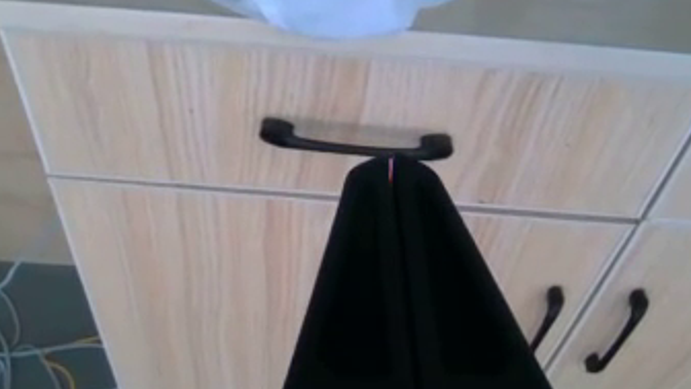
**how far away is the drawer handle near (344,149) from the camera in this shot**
approx. 45.3 cm

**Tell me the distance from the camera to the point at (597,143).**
approx. 42.6 cm

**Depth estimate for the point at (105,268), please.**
approx. 54.3 cm

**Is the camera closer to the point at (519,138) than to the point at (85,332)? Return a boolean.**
true

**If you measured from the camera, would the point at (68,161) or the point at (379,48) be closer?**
the point at (379,48)

